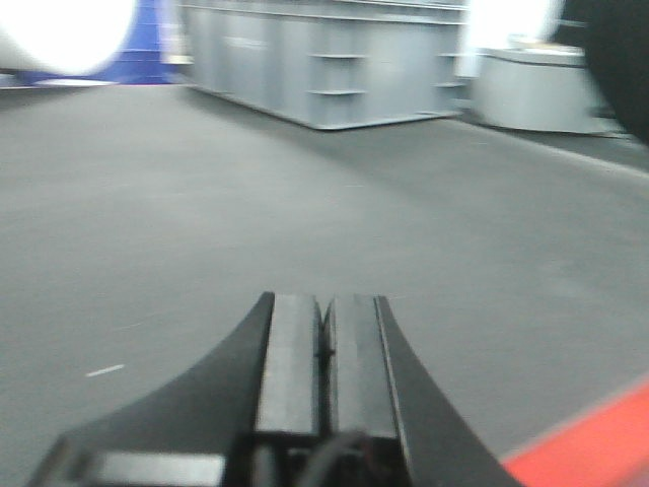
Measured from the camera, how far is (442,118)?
1081 millimetres

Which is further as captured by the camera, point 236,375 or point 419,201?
point 419,201

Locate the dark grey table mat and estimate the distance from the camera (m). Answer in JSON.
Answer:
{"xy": [304, 202], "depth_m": 0.573}

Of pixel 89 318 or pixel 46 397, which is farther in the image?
pixel 89 318

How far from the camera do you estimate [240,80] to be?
1.04m

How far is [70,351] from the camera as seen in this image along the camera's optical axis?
12.22 inches

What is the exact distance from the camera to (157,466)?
0.05 metres

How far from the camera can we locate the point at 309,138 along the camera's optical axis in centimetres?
85.0

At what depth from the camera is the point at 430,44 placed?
100.2 cm

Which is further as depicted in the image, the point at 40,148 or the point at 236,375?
the point at 40,148

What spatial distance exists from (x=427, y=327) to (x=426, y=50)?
77.7 cm

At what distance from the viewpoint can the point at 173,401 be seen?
0.07 m

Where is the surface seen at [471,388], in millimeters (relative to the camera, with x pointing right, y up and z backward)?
(96, -102, -304)

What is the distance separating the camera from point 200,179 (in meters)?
0.63

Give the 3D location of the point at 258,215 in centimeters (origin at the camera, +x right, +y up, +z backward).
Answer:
(-5.8, 0.5, -52.9)

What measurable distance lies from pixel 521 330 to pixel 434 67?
78.1 cm

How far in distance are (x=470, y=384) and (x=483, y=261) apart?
180 millimetres

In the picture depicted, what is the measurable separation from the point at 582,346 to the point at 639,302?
0.329ft
